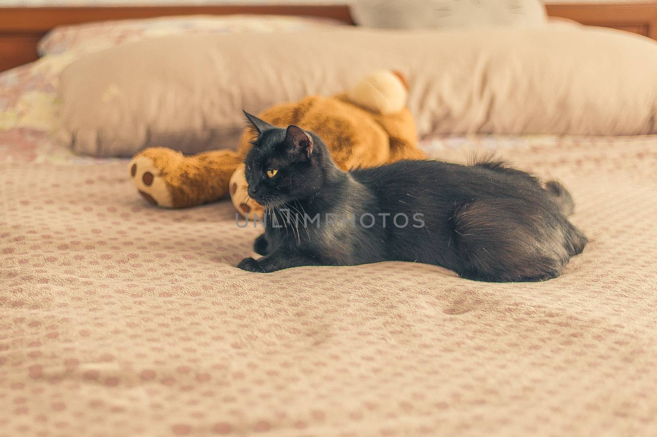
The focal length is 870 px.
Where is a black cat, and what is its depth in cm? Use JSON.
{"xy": [403, 212], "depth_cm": 108.4}
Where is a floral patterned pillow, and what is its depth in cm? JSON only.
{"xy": [169, 26], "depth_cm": 172.0}
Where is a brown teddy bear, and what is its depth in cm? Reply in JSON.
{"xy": [330, 118], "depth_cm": 127.9}
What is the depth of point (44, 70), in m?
1.645
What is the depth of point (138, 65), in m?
1.476
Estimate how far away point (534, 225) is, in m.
1.048
